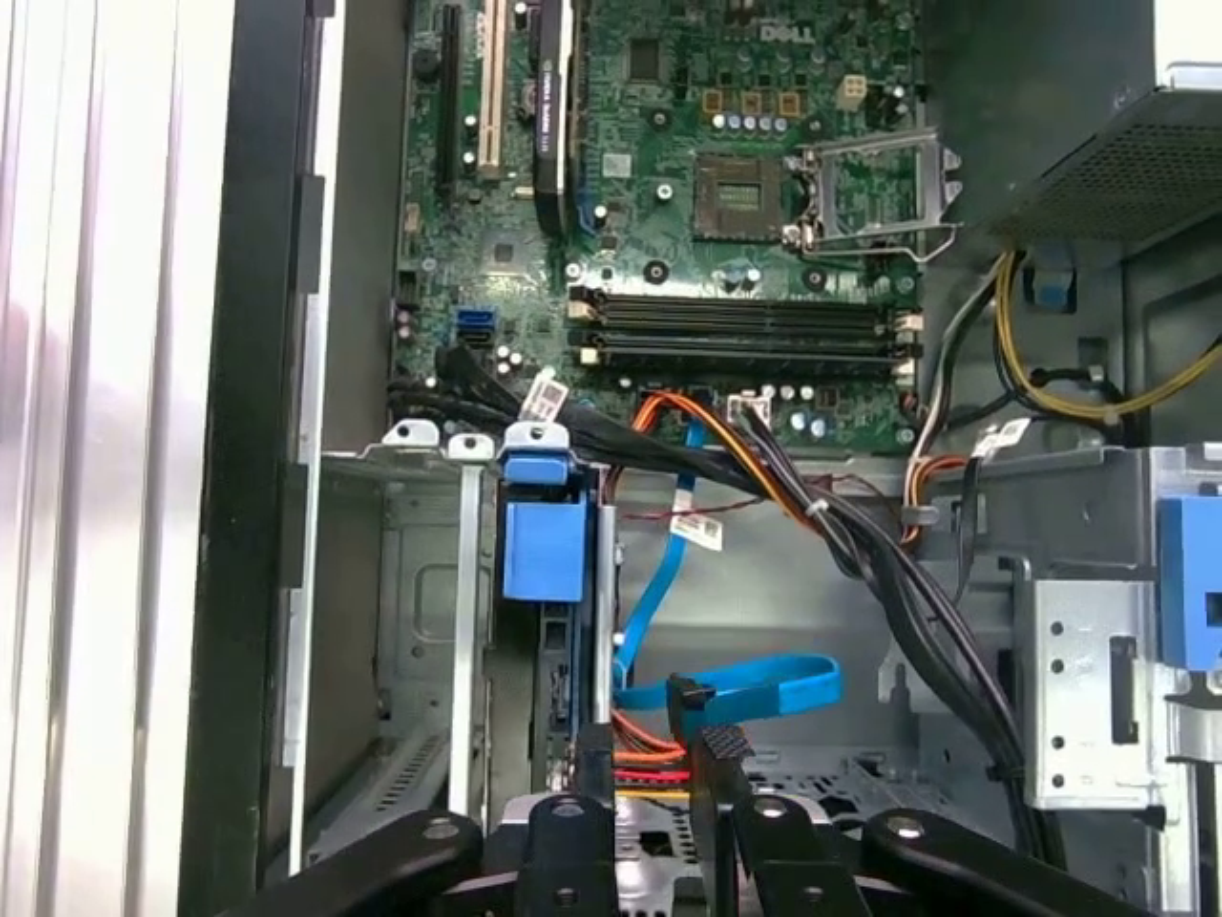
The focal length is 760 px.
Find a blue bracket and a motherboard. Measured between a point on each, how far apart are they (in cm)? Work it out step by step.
Blue bracket: at (1190, 520), depth: about 19.7 cm
Motherboard: at (663, 191), depth: about 35.5 cm
Gap across the image: about 19.2 cm
Depth gap = 35.5 - 19.7 = 15.8 cm
Straight-line distance = sqrt(gap across the image^2 + depth gap^2) = sqrt(19.2^2 + 15.8^2) = 24.9 cm
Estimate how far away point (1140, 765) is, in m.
0.20
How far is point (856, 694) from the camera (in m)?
0.36
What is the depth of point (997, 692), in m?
0.24
